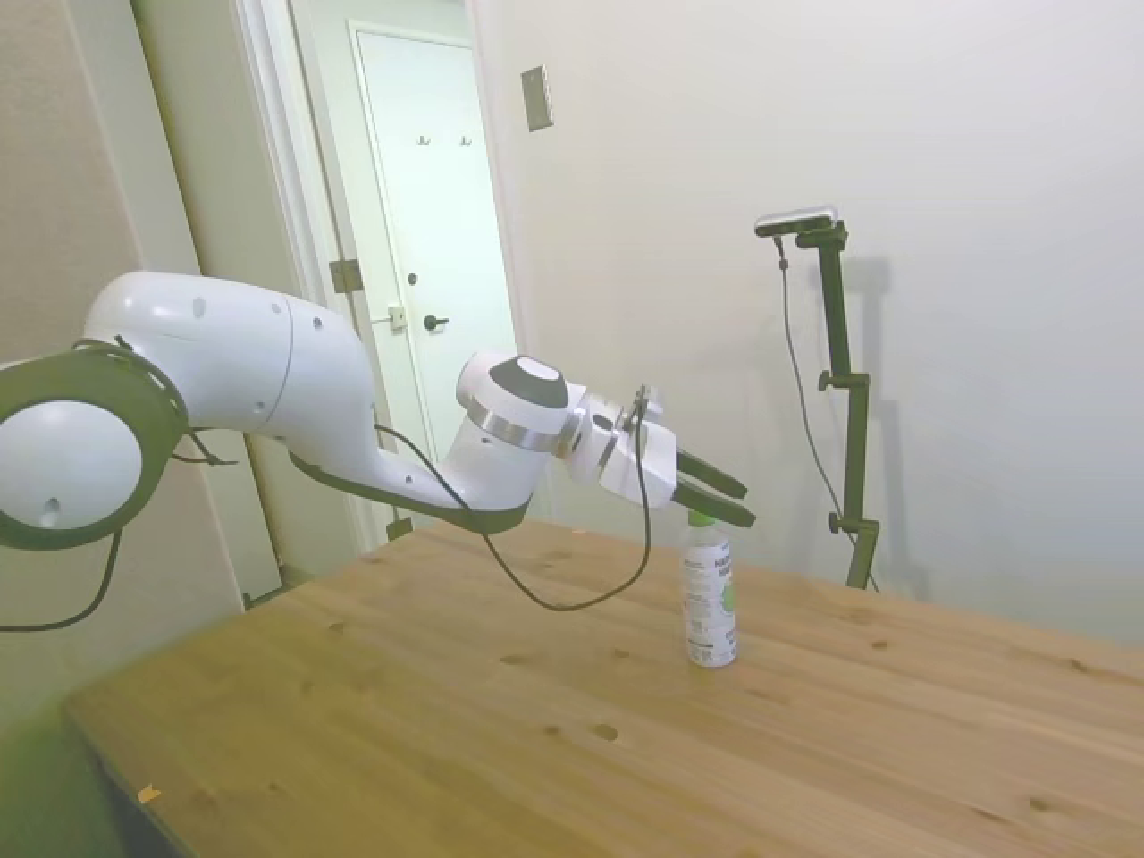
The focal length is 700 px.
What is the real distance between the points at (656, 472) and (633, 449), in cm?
6.1
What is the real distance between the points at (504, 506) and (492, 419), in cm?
9.1
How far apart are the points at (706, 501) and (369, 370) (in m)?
0.378
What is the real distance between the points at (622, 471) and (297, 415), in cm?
32.1
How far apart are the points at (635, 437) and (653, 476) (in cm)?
11.0
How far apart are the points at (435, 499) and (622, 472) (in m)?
0.189
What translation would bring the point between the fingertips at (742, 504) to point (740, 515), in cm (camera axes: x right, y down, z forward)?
-1.3, 0.7, -4.7
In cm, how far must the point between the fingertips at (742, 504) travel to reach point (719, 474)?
5.2
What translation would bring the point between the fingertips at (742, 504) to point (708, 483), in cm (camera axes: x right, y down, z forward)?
-3.1, -2.1, 4.1
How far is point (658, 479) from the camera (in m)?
0.707
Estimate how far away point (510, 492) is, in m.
0.701
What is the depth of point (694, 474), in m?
0.846
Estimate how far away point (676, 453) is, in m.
0.842
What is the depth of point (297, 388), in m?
0.520
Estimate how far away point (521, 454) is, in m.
0.689
